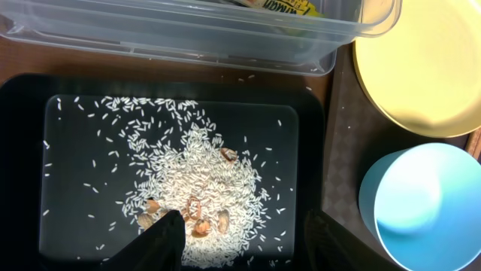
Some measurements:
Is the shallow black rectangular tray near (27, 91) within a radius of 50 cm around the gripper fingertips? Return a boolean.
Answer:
True
